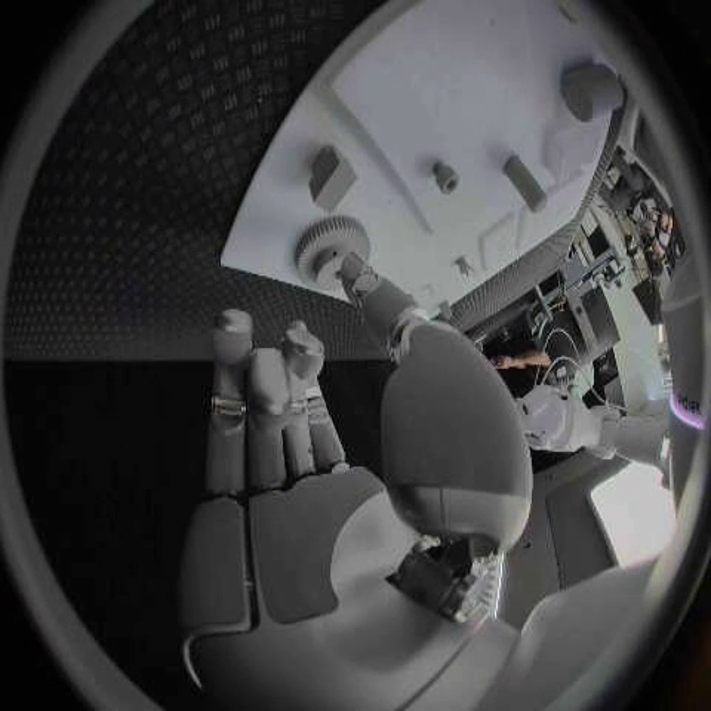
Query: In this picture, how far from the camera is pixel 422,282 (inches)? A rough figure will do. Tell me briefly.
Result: The camera is 10 inches from pixel 422,282.
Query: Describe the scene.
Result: A grey robotic hand is seen through a round, dark-edged fisheye view, with its thumb reaching toward a pale surface. Several grey parts, including blocks and round pieces, are spread over that surface. Behind it is a cluttered area with equipment and cables.
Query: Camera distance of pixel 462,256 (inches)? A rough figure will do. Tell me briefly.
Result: 9 inches.
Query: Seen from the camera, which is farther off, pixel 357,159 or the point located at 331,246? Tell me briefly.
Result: The point located at 331,246, I'd say.
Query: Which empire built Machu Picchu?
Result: The Inca Empire built Machu Picchu.
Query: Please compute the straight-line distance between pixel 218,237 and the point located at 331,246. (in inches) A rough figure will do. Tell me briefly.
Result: Approximately 3 inches.
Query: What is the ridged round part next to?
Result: It is next to the tip of the robot's thumb, on the white surface.
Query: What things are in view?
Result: A grey robot hand, a white surface with several small grey parts, a ridged round part, and a cluttered background with equipment and cables.
